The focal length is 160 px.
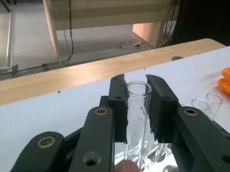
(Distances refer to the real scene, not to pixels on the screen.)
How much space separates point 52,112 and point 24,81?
137 mm

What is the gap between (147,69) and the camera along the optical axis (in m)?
0.375

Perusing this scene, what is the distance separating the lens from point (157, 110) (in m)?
0.082

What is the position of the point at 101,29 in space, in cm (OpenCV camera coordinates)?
(-19.3, -84.1, 230.4)

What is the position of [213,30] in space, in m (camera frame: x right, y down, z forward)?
(0.780, -0.439, 1.196)

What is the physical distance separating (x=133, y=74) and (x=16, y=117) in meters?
0.237

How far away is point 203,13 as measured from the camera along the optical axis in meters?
1.232

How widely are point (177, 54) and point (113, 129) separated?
483 mm

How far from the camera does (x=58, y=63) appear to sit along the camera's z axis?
1.587 m

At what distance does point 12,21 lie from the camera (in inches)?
94.55

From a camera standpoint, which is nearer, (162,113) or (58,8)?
(162,113)

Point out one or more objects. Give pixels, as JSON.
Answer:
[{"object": "clear glass test tube", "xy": [137, 114]}]

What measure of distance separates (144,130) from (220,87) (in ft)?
1.008

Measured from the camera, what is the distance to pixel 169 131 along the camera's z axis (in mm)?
82

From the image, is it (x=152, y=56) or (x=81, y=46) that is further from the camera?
(x=81, y=46)

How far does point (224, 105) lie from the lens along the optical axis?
0.297 meters

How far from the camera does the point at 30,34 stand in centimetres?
209.0

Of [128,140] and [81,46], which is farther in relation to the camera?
[81,46]
